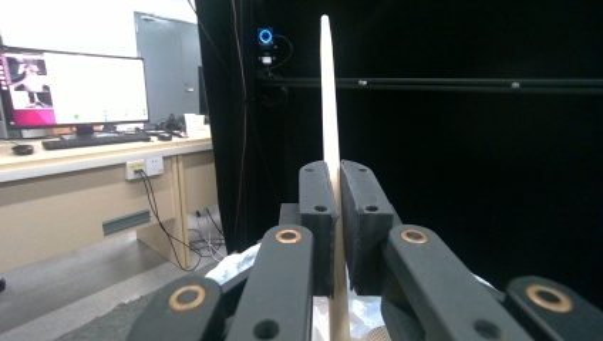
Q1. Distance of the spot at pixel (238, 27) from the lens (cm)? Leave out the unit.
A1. 138

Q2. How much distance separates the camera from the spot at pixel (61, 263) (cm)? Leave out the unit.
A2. 180

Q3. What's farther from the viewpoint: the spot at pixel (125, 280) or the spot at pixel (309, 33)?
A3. spot at pixel (125, 280)

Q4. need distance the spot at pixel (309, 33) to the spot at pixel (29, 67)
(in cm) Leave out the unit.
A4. 125

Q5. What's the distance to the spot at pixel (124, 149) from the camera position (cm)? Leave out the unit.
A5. 145

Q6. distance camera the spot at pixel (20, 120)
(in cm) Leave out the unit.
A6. 138

